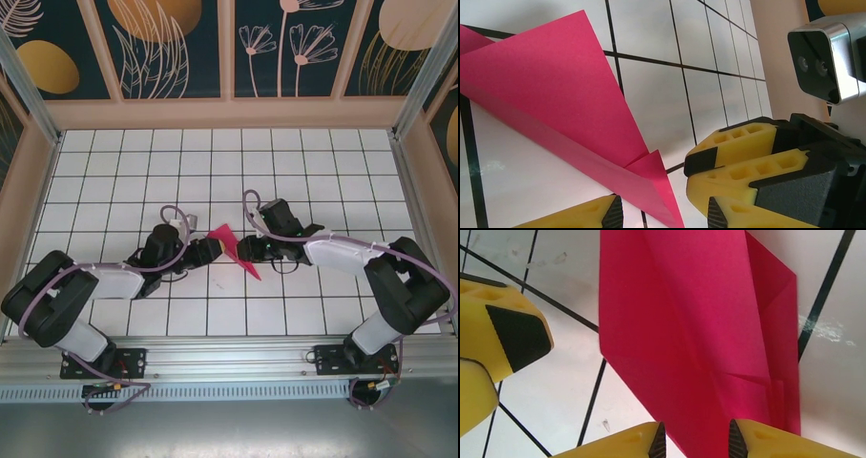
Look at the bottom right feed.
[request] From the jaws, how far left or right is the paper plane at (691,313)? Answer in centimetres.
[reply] 0.2 cm left
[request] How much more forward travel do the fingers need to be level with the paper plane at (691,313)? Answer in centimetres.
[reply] 5.8 cm
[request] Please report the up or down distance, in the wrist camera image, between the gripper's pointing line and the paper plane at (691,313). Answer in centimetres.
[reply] 1.5 cm up
